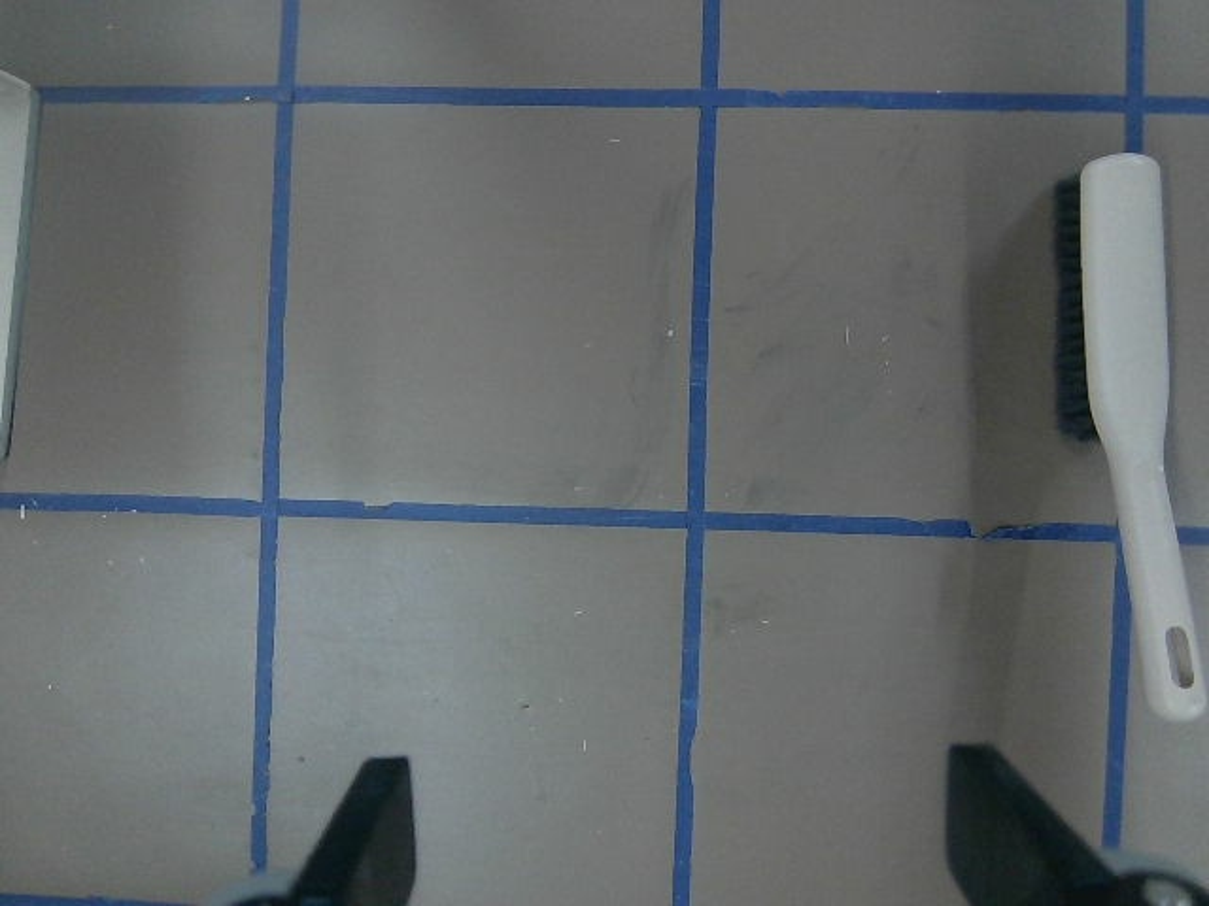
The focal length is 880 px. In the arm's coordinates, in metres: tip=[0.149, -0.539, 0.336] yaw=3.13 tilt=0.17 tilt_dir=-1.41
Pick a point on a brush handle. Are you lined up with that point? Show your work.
Brush handle: at (1174, 680)
Where the gripper would land: (655, 594)
Offset right in the picture ≈ 0.236 m
Offset up in the picture ≈ -0.037 m
Picture right, in the arm's axes = (cos(yaw), sin(yaw)) = (cos(3.13), sin(3.13)) = (-1.000, 0.012)
Picture up, in the arm's axes = (-sin(yaw), cos(yaw)) = (-0.012, -1.000)
Move = offset right × picture right + offset up × picture up = 0.236 × (-1.000, 0.012) + (-0.037) × (-0.012, -1.000) = (-0.236, 0.040) m
New position = tip + move = (0.149, -0.539) + (-0.236, 0.040) = (-0.087, -0.499) m
Distance to move = √((-0.236)² + 0.040²) = 0.239 m
Lined up (within 0.02 m)? 0.239 ≥ 0.02, so no
